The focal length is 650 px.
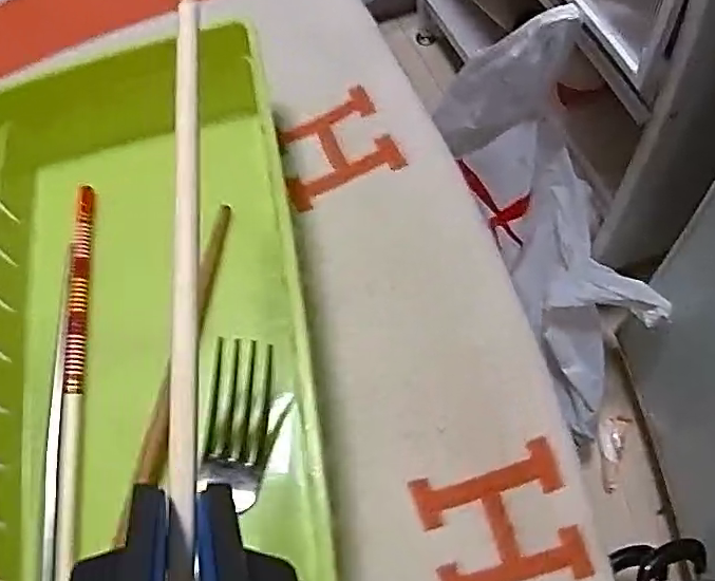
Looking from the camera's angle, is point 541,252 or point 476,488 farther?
point 541,252

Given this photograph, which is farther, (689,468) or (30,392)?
(689,468)

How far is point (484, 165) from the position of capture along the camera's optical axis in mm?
756

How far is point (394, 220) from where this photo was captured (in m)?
0.225

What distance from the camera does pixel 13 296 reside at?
212mm

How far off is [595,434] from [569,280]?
7.92 inches

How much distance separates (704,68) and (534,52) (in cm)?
17.4

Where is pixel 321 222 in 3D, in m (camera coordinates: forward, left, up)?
(0.228, 0.012, 0.024)

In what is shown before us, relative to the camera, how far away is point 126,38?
1.008 ft

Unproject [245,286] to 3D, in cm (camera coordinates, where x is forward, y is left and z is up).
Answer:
(23.1, 4.0, 0.1)

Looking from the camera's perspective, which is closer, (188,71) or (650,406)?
(188,71)

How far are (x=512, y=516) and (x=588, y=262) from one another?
584 mm

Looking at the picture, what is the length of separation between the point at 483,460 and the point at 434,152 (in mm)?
109

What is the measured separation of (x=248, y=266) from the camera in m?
0.234

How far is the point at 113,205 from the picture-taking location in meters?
0.245

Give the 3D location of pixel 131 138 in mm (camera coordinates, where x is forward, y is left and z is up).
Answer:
(257, 92, 65)

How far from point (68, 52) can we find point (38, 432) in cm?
21.6

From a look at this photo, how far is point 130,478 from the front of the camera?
19.7cm

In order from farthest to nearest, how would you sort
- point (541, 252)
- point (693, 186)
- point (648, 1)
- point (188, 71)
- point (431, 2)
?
point (431, 2)
point (541, 252)
point (693, 186)
point (648, 1)
point (188, 71)

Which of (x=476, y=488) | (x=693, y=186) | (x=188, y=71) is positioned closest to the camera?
(x=188, y=71)

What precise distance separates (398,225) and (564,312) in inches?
20.68

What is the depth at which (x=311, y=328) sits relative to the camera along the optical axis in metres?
0.212

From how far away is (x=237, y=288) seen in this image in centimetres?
23.1
